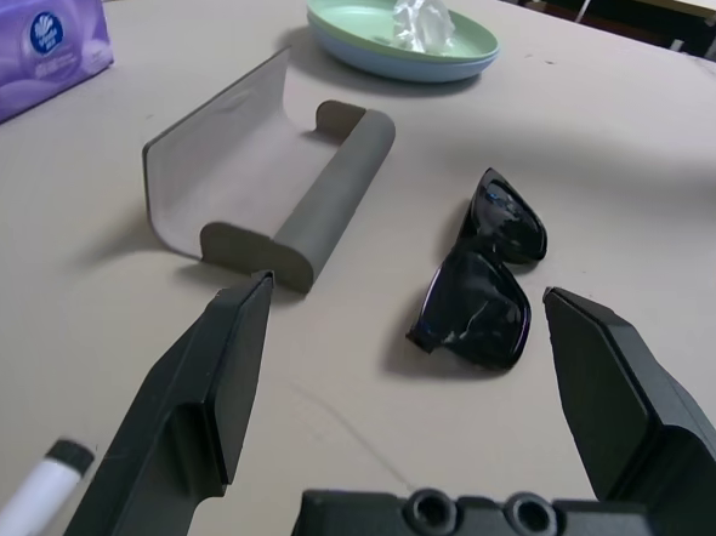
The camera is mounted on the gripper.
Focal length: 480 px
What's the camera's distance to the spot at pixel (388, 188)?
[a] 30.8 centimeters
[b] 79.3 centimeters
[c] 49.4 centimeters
[a] 30.8 centimeters
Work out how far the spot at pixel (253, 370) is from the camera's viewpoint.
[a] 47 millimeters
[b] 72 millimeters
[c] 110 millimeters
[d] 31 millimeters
[c] 110 millimeters
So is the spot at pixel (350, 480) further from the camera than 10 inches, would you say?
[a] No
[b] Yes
[a] No
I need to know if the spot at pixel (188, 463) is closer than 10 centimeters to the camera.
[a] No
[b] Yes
[b] Yes
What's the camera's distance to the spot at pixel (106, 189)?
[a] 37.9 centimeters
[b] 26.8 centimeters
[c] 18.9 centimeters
[b] 26.8 centimeters
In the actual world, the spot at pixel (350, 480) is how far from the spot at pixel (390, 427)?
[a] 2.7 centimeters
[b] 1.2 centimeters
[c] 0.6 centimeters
[a] 2.7 centimeters
